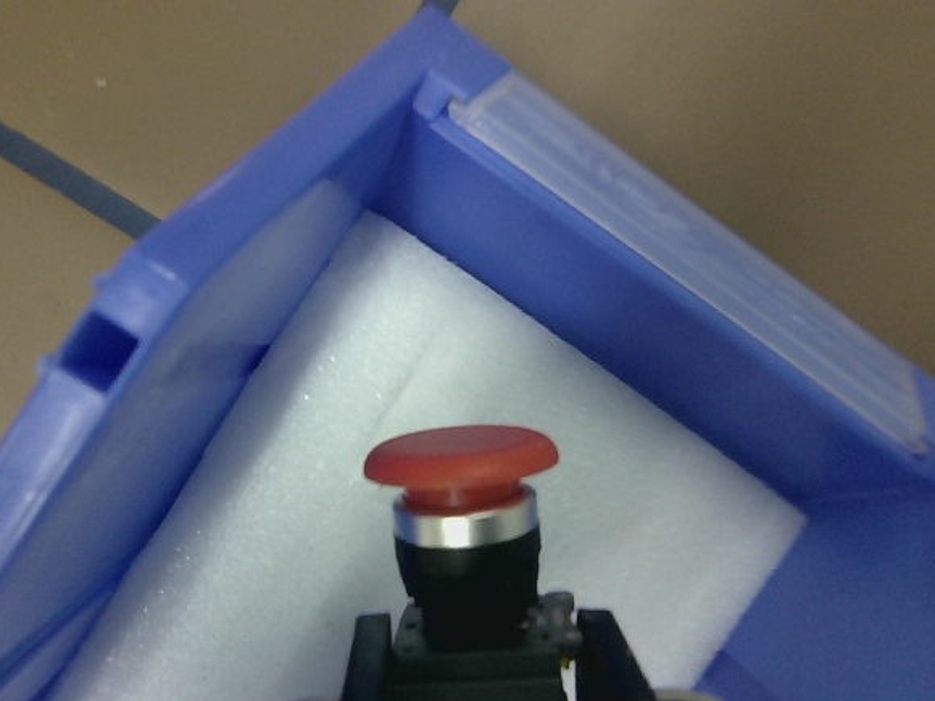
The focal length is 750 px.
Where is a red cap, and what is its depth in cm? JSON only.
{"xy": [468, 468], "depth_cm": 14.4}
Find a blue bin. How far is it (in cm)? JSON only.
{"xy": [436, 137], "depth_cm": 18.8}
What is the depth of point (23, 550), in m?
0.121
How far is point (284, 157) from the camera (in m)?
0.141
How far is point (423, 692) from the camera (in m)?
0.138
